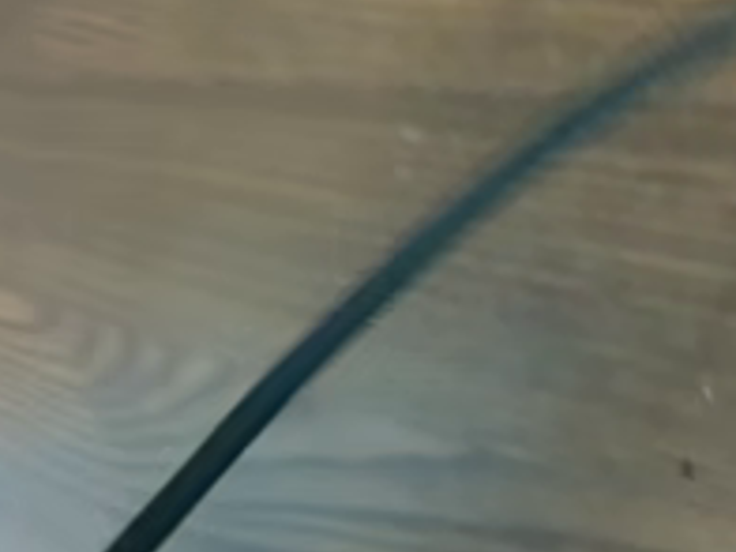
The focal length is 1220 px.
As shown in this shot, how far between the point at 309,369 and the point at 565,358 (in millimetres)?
109

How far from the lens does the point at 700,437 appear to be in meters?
0.248

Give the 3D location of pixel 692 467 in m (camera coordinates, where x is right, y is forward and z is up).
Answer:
(0.069, 0.252, -0.041)

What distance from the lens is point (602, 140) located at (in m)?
0.249

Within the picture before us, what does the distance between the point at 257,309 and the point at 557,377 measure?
126mm

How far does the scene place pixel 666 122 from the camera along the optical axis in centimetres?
23.4

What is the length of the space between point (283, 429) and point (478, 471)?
9.1 cm

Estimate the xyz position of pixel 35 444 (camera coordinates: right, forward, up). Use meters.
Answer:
(-0.136, 0.556, -0.072)

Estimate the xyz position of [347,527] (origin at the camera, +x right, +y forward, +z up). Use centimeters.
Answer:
(-0.4, 37.1, -7.5)

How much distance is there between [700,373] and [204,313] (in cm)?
20.1

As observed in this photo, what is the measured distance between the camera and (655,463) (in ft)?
0.856

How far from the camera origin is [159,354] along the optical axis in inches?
17.28

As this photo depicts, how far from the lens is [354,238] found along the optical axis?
1.079 ft

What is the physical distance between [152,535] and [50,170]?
5.50 inches

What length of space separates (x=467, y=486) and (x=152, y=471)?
18.3 centimetres

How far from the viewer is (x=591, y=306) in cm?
26.4

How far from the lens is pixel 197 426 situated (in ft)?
1.418

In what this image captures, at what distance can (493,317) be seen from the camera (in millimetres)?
291
